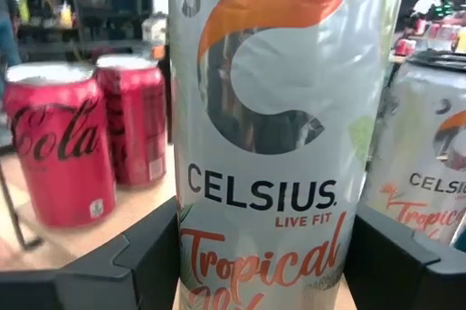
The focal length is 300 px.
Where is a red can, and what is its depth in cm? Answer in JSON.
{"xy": [52, 96], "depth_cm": 19.9}
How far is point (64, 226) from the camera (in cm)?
24.2
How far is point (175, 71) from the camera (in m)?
0.068
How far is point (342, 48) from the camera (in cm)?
5.8
